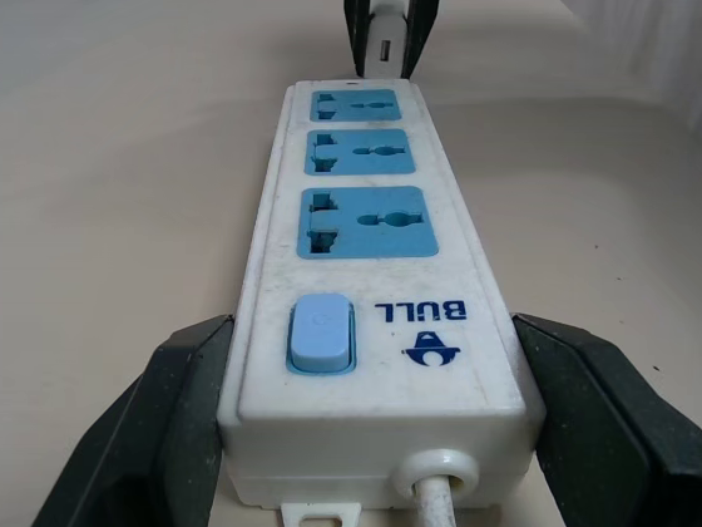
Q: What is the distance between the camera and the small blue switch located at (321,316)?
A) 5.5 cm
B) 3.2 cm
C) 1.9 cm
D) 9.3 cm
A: D
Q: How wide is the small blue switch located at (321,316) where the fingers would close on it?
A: 1.1 cm
